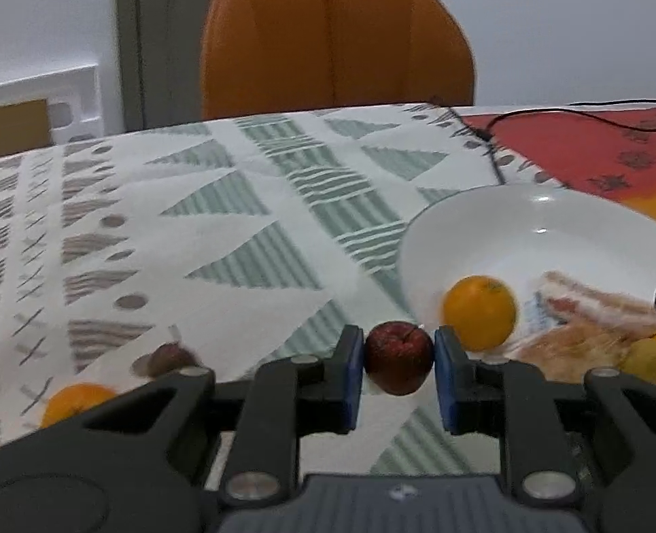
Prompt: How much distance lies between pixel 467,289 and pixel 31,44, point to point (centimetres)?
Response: 162.4 centimetres

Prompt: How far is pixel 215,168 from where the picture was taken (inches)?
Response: 16.1 inches

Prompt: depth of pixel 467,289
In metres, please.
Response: 0.239 metres

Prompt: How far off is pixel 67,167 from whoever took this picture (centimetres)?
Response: 41.1 centimetres

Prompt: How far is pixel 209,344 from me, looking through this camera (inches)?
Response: 9.9 inches

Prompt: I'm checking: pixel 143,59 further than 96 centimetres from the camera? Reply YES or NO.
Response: YES

